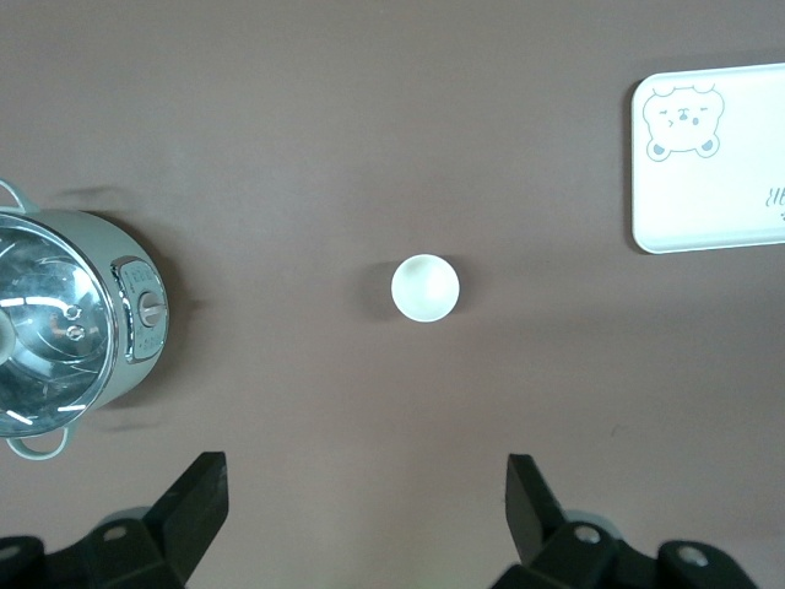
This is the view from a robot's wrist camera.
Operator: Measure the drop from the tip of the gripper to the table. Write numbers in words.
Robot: forty-seven centimetres
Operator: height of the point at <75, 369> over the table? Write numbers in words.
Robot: seven centimetres
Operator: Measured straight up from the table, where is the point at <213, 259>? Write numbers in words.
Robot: zero centimetres
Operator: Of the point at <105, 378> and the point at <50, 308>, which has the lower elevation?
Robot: the point at <50, 308>
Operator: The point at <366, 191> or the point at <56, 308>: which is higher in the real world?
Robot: the point at <56, 308>
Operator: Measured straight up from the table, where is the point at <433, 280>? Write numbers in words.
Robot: five centimetres
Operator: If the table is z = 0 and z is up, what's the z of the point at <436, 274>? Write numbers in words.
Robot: six centimetres
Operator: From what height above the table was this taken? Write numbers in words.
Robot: sixty-two centimetres
